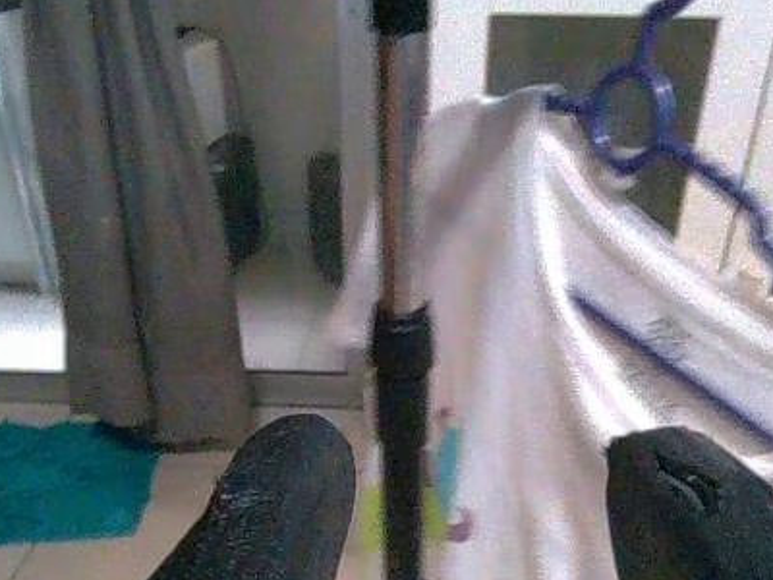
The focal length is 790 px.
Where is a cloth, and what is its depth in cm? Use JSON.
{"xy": [153, 350], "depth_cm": 124.5}
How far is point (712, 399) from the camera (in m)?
0.324
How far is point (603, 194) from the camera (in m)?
0.333
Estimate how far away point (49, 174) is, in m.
1.059
